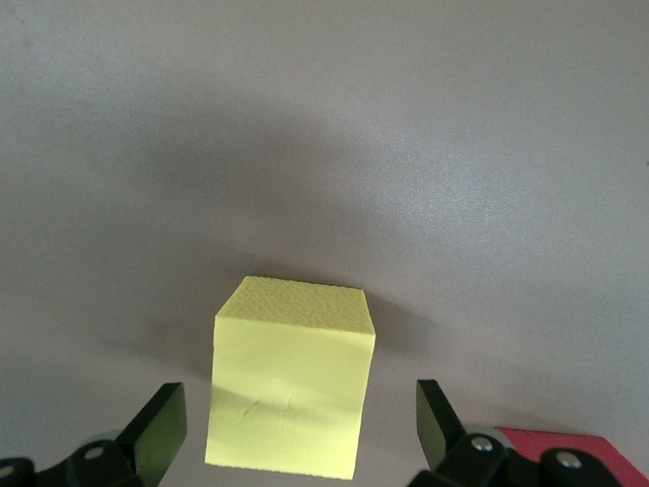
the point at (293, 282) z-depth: 20 centimetres
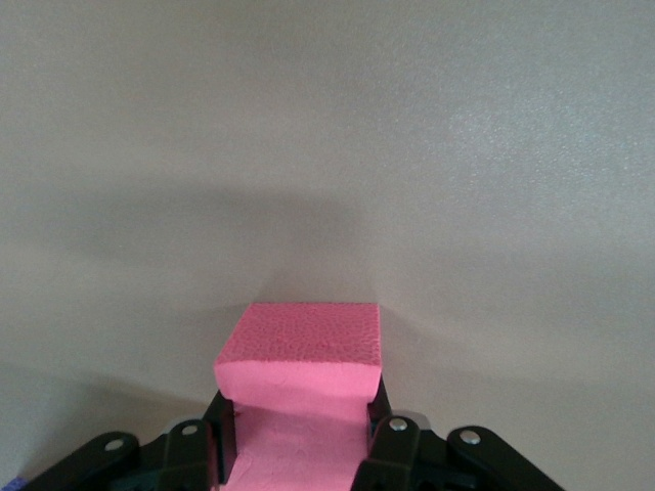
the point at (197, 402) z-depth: 20 centimetres
